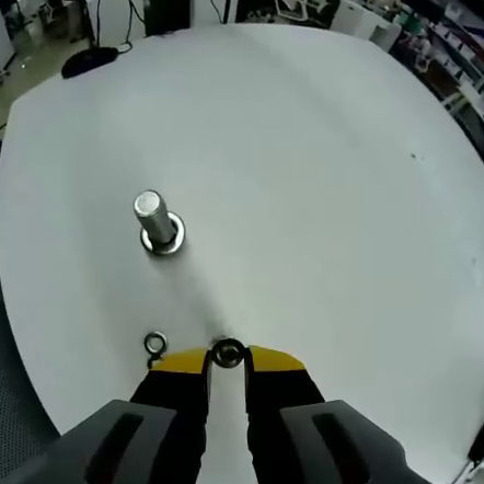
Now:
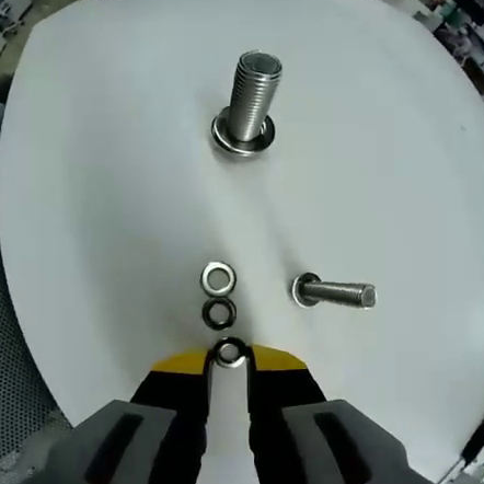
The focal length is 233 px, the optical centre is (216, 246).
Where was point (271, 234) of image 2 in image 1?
[189, 311]
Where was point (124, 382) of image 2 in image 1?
hidden
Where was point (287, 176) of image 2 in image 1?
[202, 263]
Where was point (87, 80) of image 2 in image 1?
[54, 184]
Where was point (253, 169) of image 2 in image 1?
[174, 261]
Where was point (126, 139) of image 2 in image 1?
[85, 243]
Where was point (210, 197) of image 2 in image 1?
[144, 287]
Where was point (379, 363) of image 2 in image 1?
hidden
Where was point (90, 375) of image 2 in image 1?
[77, 410]
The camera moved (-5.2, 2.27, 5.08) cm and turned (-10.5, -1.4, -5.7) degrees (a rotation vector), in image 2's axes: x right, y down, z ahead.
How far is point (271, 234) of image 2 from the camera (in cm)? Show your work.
Match in image 1: (189, 311)
Lens distortion: small
Without the rotation = (189, 311) rotated by (10.5, 1.4, 5.7) degrees = (192, 264)
Disparity in x = 192 − 271 = -79 px
Pixels from centre = 192 − 216 = -24 px
Depth = (focal length × move right − pixels from centre × move ahead) / disparity = (233 × (-5.2) − (-24) × 5.08) / (-79) = (-1211.6 − (-121.92)) / (-79) = -1089.68 / (-79) = 13.8 cm
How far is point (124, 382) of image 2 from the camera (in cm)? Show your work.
Match in image 1: hidden, so can't triangulate
Estimated depth ≈ 11.9 cm
